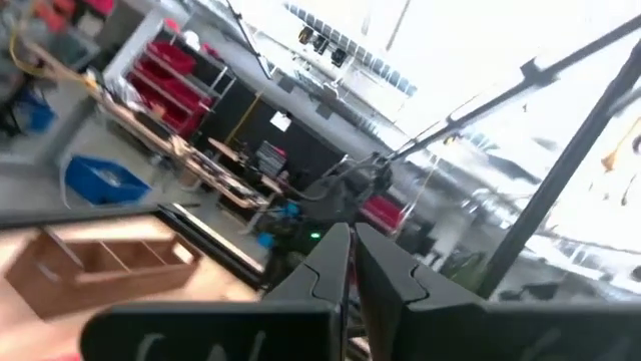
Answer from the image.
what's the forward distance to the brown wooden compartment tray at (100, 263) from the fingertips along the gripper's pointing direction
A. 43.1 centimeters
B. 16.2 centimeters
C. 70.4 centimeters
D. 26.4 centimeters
D. 26.4 centimeters
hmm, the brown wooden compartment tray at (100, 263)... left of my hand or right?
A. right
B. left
B. left
